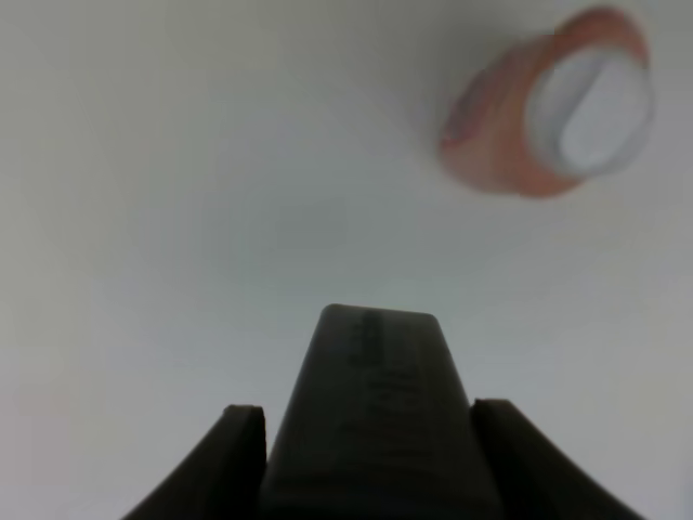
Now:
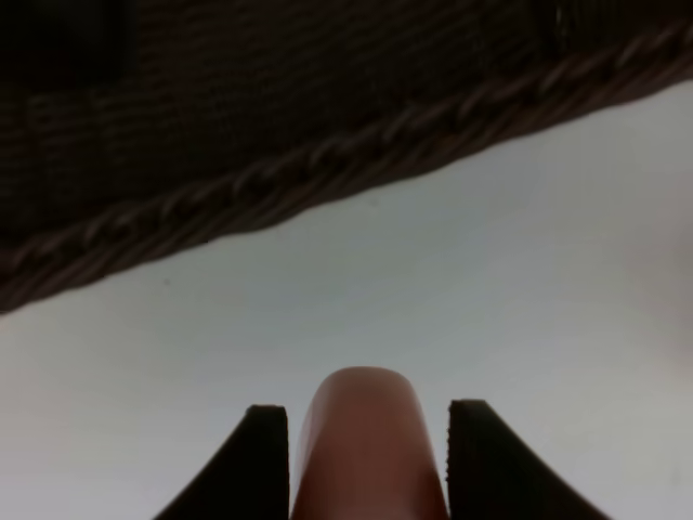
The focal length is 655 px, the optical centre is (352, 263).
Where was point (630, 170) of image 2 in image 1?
out of view
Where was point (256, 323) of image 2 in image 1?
[426, 35]
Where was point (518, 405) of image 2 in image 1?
[655, 171]
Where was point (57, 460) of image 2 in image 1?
[204, 128]
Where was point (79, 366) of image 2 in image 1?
[242, 38]
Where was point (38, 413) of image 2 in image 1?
[192, 76]
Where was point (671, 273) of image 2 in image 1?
out of view
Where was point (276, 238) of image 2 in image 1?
out of view
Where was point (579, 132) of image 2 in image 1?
out of view
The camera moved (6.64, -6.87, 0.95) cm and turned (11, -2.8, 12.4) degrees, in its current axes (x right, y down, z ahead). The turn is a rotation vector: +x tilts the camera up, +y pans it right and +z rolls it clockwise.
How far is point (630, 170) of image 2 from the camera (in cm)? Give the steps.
Same point in image 1: out of view, so can't triangulate
Depth by eye ≈ 25.7 cm
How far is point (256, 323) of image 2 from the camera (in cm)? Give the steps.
Same point in image 1: (426, 35)
Lens distortion: small
Without the rotation = (426, 35) rotated by (-11, 2.8, -12.4) degrees = (419, 154)
Parallax in y = 154 − 323 = -169 px
Pixels from centre = 154 − 263 = -109 px
Depth = (focal length × move down − pixels from centre × move ahead) / parallax = (655 × (-6.87) − (-109) × 0.95) / (-169) = (-4499.85 − (-103.55)) / (-169) = -4396.3 / (-169) = 26.0 cm
